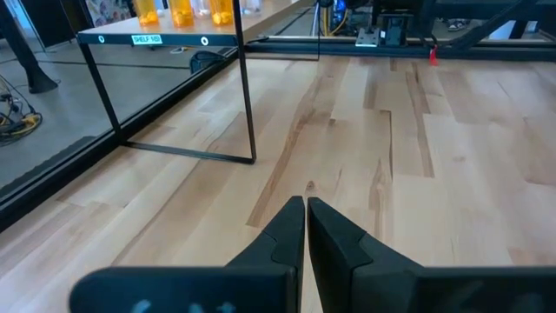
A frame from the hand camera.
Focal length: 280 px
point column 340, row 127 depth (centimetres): 32.5
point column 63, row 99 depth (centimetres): 232.2
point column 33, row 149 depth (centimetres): 180.2
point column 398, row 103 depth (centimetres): 35.3
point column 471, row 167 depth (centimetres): 26.0
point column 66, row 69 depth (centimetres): 286.4
